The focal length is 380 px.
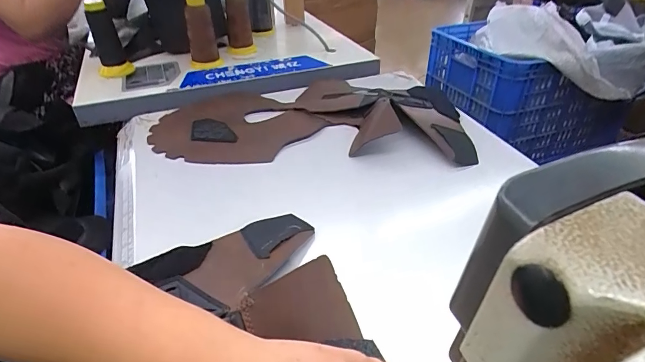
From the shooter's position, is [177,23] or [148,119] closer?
[148,119]

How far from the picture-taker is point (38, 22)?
734 millimetres

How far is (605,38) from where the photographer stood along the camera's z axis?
1071 millimetres

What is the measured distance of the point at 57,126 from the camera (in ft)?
2.93

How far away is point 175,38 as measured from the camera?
2.238 ft

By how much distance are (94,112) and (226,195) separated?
275 mm

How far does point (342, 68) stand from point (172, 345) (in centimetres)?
60.6

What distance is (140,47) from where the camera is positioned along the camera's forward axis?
0.78m

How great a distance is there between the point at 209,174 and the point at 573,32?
104.8cm

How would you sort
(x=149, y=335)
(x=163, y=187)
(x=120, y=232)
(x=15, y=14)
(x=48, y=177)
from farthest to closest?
(x=15, y=14)
(x=48, y=177)
(x=163, y=187)
(x=120, y=232)
(x=149, y=335)

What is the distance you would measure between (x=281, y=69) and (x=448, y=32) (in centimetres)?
86.7

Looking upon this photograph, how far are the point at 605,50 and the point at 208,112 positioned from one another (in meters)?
1.10

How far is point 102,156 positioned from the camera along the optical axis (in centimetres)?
72.5

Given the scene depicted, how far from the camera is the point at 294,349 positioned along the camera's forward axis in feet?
0.79

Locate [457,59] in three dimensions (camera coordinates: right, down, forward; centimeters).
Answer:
(44.3, -40.0, 124.4)

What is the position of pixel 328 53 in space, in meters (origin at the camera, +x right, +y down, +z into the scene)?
(0.012, -0.271, 0.806)

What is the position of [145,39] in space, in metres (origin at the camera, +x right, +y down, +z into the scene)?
(-0.359, -0.288, 0.767)

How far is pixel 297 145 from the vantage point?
0.52 m

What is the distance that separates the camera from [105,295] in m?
0.24

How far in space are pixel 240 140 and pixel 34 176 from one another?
303mm

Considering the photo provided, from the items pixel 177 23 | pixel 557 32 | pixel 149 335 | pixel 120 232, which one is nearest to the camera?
pixel 149 335

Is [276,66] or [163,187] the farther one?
[276,66]

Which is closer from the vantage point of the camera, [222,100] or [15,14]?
[222,100]
